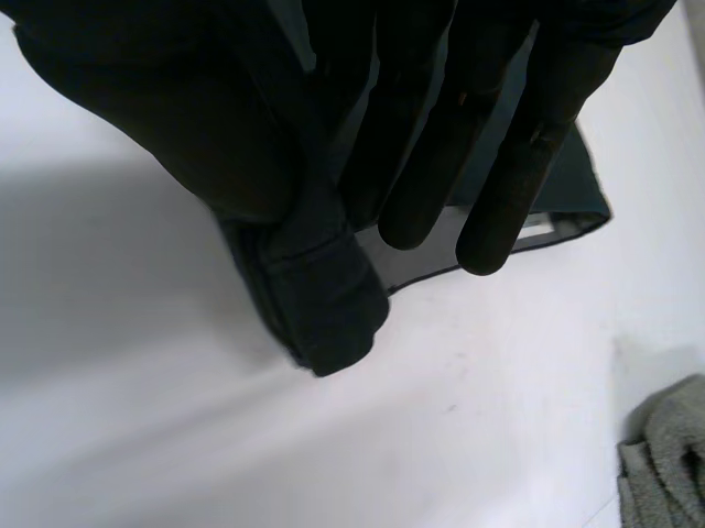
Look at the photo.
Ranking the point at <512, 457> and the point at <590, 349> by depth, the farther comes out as the point at <590, 349>.
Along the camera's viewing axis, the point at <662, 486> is 34.0cm out.
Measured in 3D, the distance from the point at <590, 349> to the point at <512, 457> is 13.0cm.
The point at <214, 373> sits 20.4cm from the camera.
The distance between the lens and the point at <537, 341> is 33.1cm.
